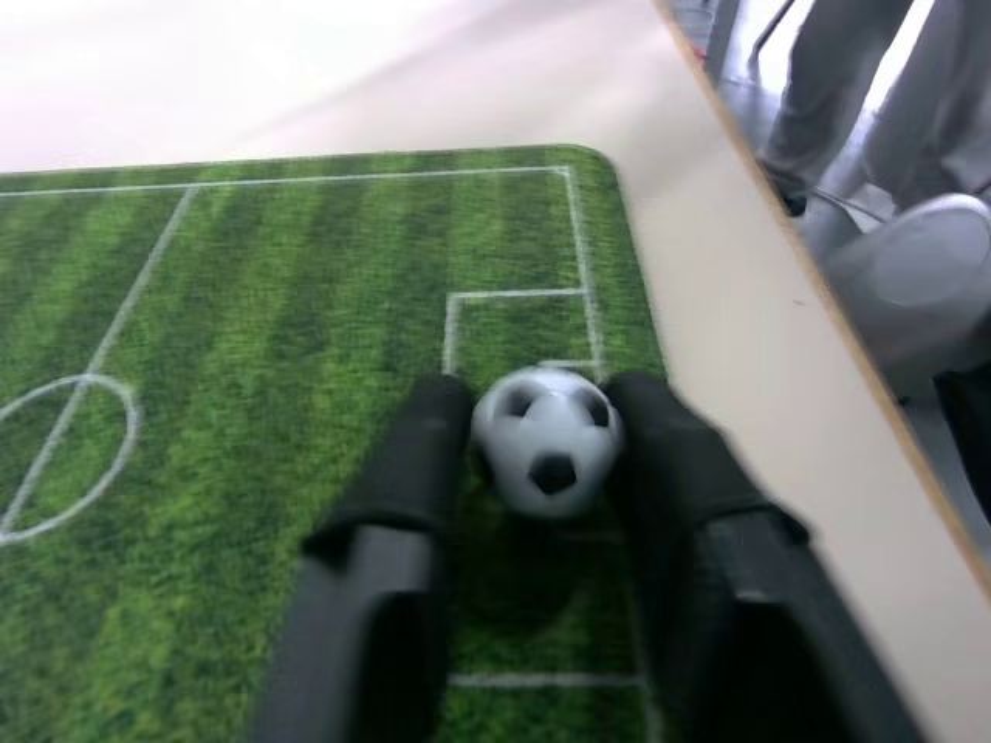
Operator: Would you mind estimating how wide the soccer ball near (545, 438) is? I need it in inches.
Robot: 0.9
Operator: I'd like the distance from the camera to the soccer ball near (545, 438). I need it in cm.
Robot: 8.3
